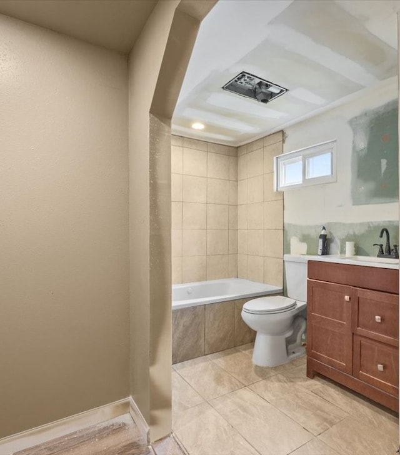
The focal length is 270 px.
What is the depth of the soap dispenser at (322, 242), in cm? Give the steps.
Edges: (323, 226), (321, 255)
Actual size ≈ 27.0 cm
Apparent size = √((323 − 321)² + (255 − 226)²) = 29 px
Depth = focal length × actual size ÷ apparent size = 270 × 27.0 ÷ 29 = 251.4 cm
